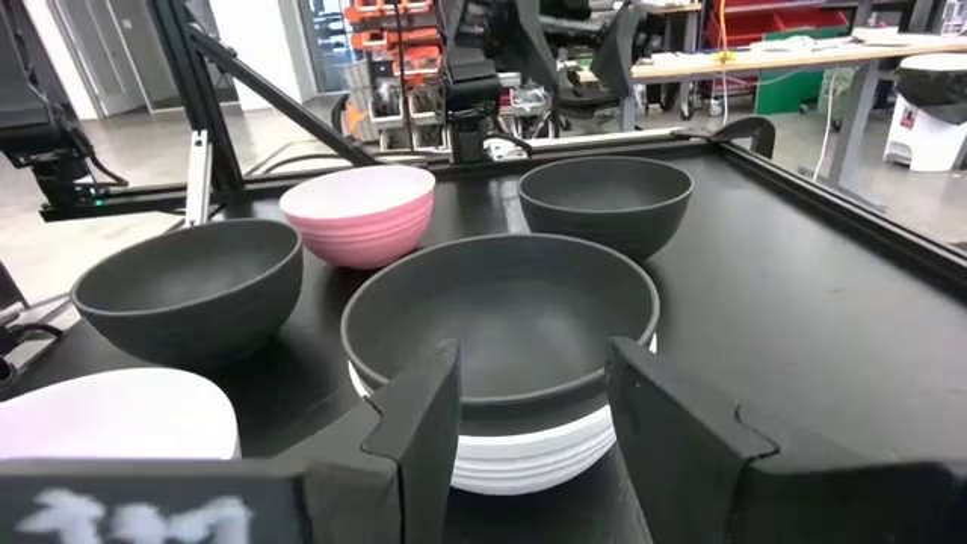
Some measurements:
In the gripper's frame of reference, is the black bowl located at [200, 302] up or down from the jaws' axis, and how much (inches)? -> 3 inches down
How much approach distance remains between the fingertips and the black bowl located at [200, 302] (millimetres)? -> 182 millimetres
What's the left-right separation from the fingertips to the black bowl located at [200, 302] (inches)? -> 7 inches to the left
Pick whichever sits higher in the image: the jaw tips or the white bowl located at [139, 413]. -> the jaw tips
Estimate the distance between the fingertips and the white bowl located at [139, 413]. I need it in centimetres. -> 24 centimetres
